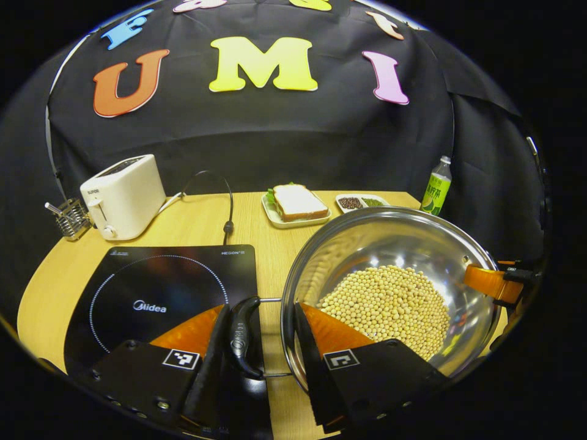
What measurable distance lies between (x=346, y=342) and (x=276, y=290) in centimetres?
18.1

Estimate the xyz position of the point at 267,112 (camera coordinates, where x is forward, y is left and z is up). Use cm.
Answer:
(52.1, 6.9, 38.1)

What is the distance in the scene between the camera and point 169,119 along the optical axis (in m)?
0.450

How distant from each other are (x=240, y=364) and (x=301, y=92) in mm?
706

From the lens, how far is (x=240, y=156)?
1.887ft

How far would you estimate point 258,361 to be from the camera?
128 mm

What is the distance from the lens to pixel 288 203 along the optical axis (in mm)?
408

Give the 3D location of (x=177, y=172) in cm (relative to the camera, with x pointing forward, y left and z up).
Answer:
(55.0, 38.3, 18.6)

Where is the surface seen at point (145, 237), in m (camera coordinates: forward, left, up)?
(0.319, 0.304, -0.041)

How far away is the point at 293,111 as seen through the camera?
532 millimetres

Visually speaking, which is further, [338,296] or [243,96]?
[243,96]

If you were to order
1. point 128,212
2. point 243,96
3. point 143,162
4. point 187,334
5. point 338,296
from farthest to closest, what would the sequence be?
point 243,96 → point 143,162 → point 128,212 → point 338,296 → point 187,334

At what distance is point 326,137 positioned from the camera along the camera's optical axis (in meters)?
0.583

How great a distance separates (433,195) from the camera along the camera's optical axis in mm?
359

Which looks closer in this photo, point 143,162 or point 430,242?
point 430,242

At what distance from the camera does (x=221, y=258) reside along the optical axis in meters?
0.242

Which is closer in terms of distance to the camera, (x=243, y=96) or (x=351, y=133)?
(x=243, y=96)

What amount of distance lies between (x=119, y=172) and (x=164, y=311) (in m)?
0.311

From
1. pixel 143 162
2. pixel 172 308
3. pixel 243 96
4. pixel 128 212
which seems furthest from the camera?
pixel 243 96

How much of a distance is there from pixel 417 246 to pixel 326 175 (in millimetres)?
463

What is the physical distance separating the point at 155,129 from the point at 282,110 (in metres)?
0.420

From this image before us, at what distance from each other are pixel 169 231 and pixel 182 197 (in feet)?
0.639

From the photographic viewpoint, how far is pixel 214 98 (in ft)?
1.511
